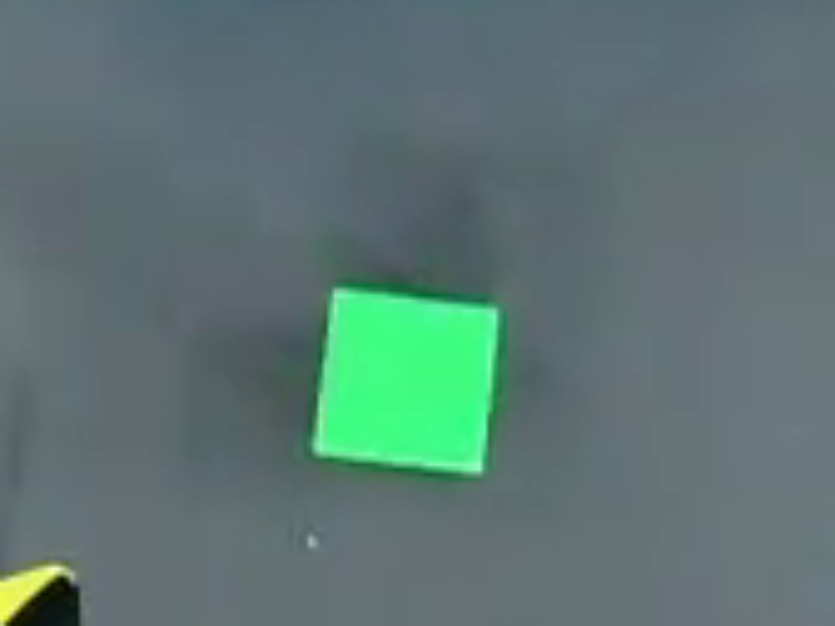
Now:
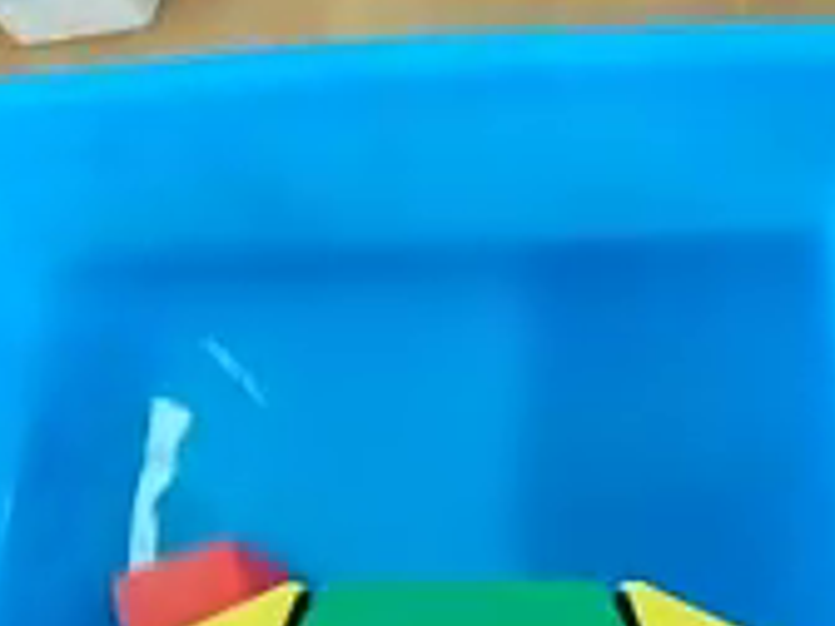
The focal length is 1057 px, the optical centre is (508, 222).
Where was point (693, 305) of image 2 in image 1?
out of view
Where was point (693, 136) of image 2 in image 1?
out of view
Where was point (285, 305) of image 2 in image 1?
out of view
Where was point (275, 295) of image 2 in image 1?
out of view
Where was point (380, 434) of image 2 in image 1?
out of view
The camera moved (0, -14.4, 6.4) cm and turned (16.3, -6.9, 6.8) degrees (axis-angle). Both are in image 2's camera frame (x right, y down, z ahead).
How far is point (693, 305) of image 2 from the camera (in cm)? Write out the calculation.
Same point in image 1: out of view, so can't triangulate
Depth by eye ~ 24.0 cm
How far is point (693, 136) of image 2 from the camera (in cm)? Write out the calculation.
Same point in image 1: out of view, so can't triangulate
Depth by eye ~ 21.4 cm
